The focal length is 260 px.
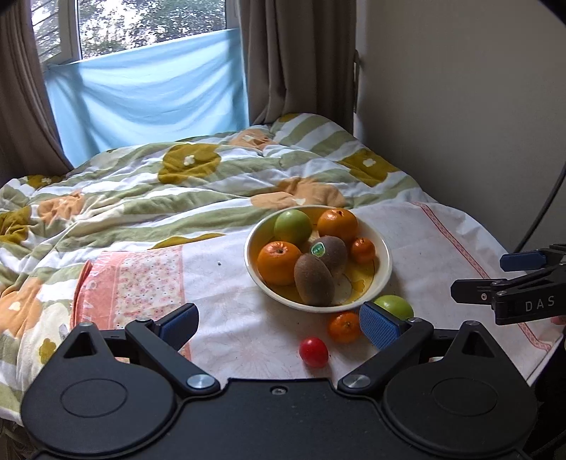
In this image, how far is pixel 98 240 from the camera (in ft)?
2.339

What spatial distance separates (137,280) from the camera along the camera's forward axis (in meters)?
0.358

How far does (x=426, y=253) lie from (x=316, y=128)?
91.1cm

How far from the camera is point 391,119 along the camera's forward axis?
112.1 cm

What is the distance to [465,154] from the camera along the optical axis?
0.776 m

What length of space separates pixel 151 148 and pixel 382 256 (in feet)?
3.522

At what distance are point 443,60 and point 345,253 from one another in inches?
38.99

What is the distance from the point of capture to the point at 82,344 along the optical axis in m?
0.074

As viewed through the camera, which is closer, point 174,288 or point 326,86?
point 174,288

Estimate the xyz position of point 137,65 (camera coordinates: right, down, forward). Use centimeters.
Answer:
(-77.8, -99.6, 104.6)

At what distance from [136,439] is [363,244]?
1.160 ft

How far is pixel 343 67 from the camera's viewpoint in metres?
1.203

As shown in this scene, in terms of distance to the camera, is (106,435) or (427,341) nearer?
(106,435)

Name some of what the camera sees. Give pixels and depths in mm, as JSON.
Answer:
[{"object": "flowered quilt", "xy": [159, 191], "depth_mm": 866}, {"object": "cream bowl", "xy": [383, 272], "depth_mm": 327}, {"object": "green apple", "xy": [293, 226], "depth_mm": 369}, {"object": "small mandarin", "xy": [362, 249], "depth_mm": 354}, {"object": "wall", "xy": [460, 106], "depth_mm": 719}]

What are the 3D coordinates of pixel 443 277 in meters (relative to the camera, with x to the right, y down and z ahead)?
(0.258, 0.049, 0.353)

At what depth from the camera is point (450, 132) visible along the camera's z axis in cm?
81.2

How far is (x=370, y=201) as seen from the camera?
806 millimetres

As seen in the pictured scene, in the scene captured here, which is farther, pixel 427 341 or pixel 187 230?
pixel 187 230
